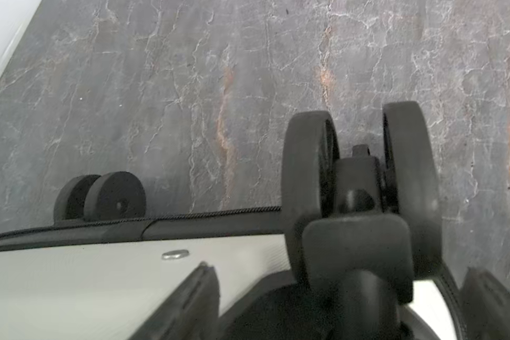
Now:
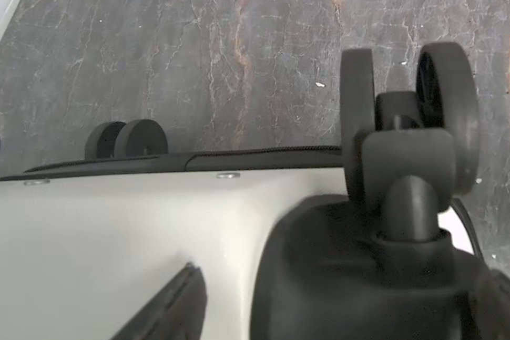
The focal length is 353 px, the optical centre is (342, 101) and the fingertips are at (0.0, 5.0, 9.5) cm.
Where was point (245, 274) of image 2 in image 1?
out of view
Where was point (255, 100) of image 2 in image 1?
[237, 189]
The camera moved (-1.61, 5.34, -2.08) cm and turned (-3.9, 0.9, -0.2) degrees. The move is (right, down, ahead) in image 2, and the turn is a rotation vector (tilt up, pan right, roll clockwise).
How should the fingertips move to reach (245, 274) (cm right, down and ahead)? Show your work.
Same point in image 1: out of view, so can't triangulate
Depth by eye ~ 10.2 cm
Right of the camera ~ -2.8 cm
Down from the camera ~ 4.7 cm
From the fingertips = (right, down, depth) - fingertips = (-2.8, 4.7, 10.2) - (0.0, 5.0, 9.5) = (-2.8, -0.3, 0.7) cm
Would closing now pinch that exact spot? maybe
